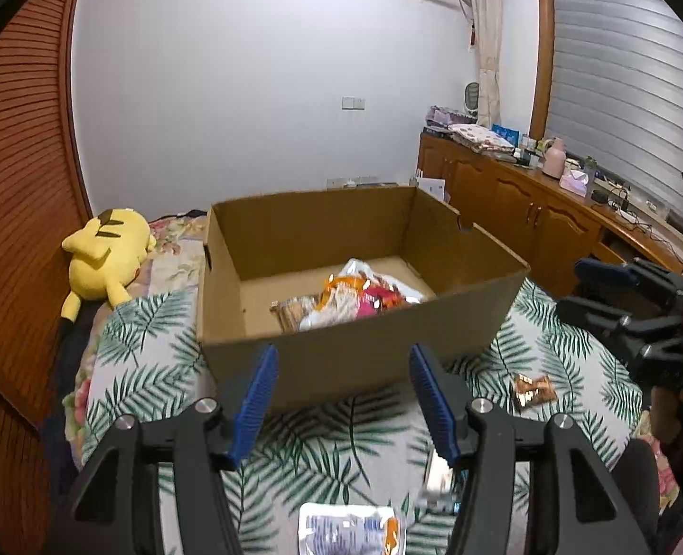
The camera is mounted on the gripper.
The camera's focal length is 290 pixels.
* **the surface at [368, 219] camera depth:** 0.4 m.
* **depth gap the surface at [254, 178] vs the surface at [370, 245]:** 1.4 m.
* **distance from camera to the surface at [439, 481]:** 0.2 m.
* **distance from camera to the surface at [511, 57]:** 1.4 m.
